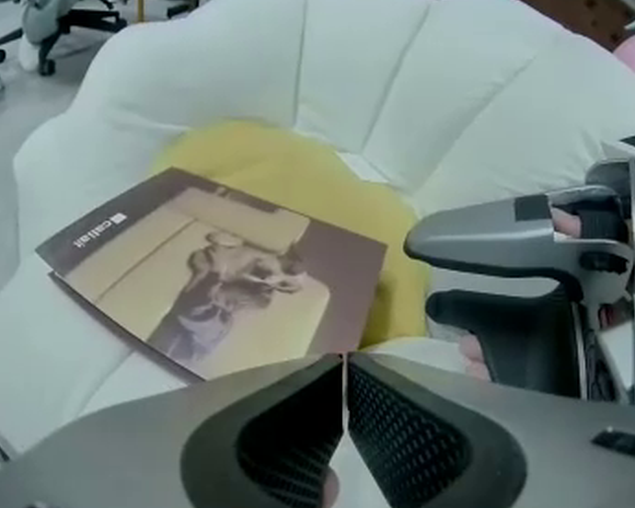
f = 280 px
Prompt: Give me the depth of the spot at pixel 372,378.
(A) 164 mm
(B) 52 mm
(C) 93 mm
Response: (C) 93 mm

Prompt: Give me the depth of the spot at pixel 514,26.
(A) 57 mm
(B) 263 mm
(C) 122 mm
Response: (B) 263 mm

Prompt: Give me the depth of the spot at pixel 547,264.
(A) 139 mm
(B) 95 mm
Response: (B) 95 mm

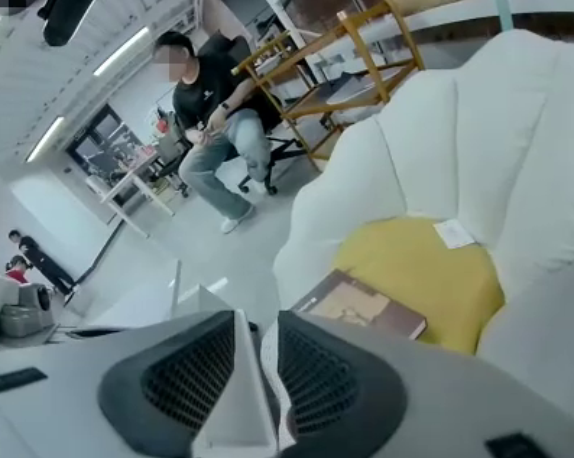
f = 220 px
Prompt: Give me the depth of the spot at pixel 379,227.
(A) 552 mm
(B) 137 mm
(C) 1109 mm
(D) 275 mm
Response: (A) 552 mm

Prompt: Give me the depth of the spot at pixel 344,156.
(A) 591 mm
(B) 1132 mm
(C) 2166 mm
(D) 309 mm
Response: (A) 591 mm

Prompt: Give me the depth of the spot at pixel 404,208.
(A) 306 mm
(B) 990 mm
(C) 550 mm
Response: (C) 550 mm

